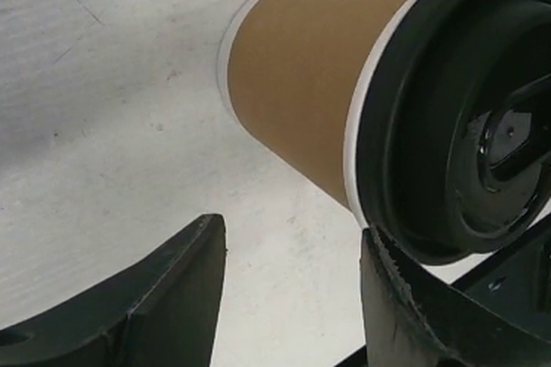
[request] Suppose a toss meant for the tan-brown paper cup @ x=305, y=48 hit the black lid @ x=489, y=31 instead. Did it go wide to the right or left of the target, as seen by the camera?
[reply] Right.
[request] If you're looking at the black lid @ x=489, y=31 in the image and want to look at the tan-brown paper cup @ x=305, y=48 next, which way do you shift your gaze, right or left?
[reply] Left.
